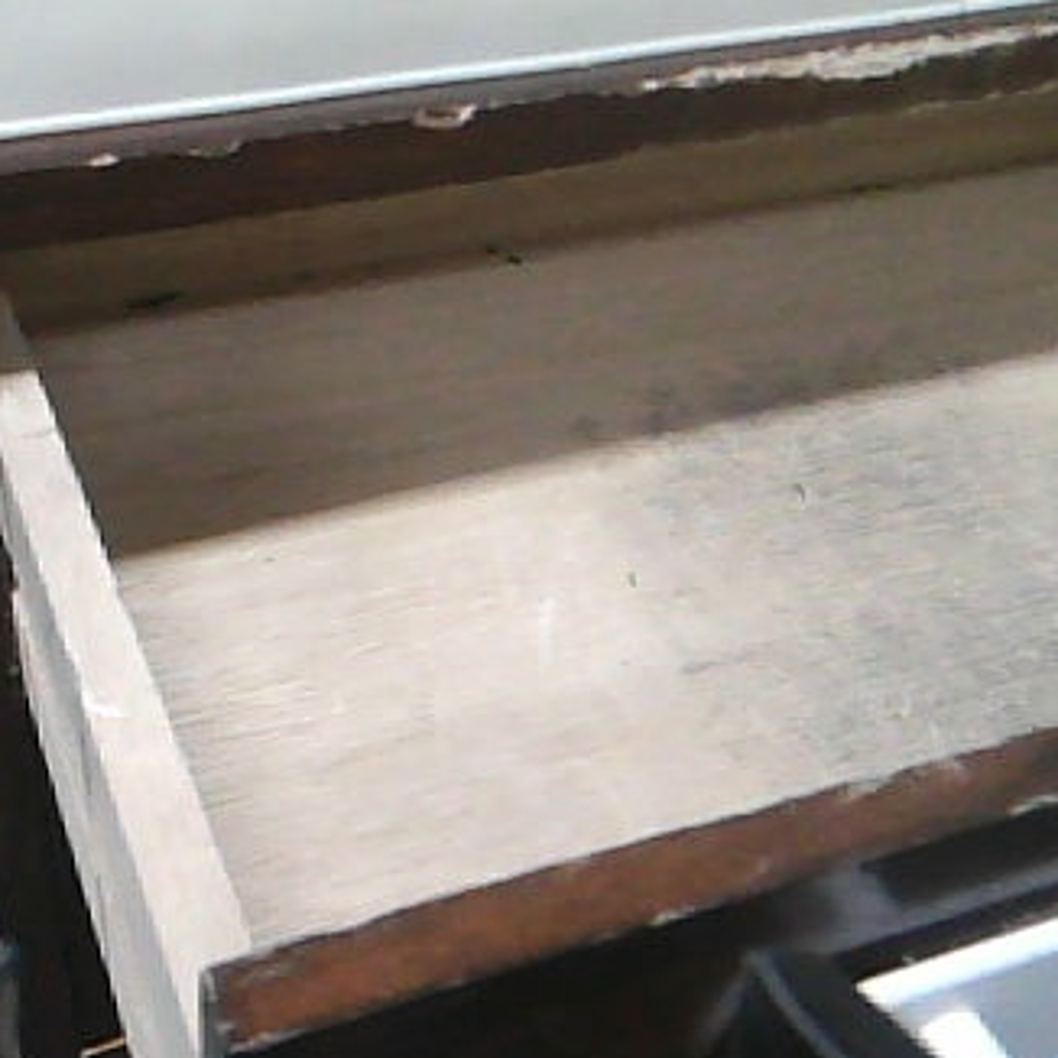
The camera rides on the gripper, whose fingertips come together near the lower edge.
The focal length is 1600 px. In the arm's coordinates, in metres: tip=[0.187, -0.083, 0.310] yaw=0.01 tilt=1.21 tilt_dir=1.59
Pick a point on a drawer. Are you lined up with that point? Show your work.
Drawer: at (537, 569)
Spot straight below the gripper: below the image
Error right in the image: about 0.031 m
Error up in the image: about 0.161 m
Image right, in the arm's axes = (cos(yaw), sin(yaw)) = (cos(0.01), sin(0.01)) = (1.000, 0.010)
Image up, in the arm's axes = (-sin(yaw), cos(yaw)) = (-0.010, 1.000)
Move = error right * image right + error up * image up = 0.031 * (1.000, 0.010) + 0.161 * (-0.010, 1.000) = (0.029, 0.161) m
New position = tip + move = (0.187, -0.083) + (0.029, 0.161) = (0.216, 0.078) m
Distance to move = sqrt(0.029^2 + 0.161^2) = 0.164 m
Lined up (within 0.02 m)? 0.164 >= 0.02, so no
